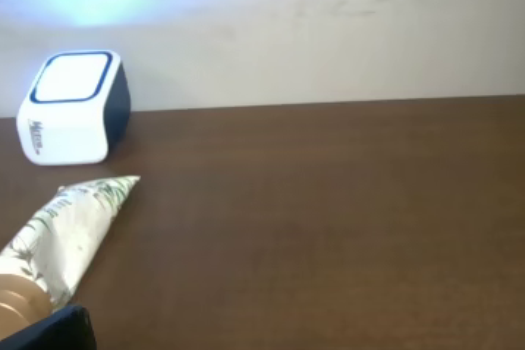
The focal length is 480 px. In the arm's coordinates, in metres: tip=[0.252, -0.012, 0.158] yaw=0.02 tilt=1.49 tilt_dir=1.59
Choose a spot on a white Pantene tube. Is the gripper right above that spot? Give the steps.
White Pantene tube: pixel (27, 284)
Spot straight below the gripper: below the image
Gap right in the image ≈ -0.192 m
Gap up in the image ≈ 0.153 m
Image right, in the arm's axes = (cos(yaw), sin(yaw)) = (cos(0.02), sin(0.02)) = (1.000, 0.020)
Image up, in the arm's axes = (-sin(yaw), cos(yaw)) = (-0.020, 1.000)
Move = gap right × image right + gap up × image up = -0.192 × (1.000, 0.020) + 0.153 × (-0.020, 1.000) = (-0.195, 0.149) m
New position = tip + move = (0.252, -0.012) + (-0.195, 0.149) = (0.057, 0.137) m
Length of the move = √((-0.195)² + 0.149²) = 0.245 m
Lined up (within 0.02 m)? 0.245 ≥ 0.02, so no
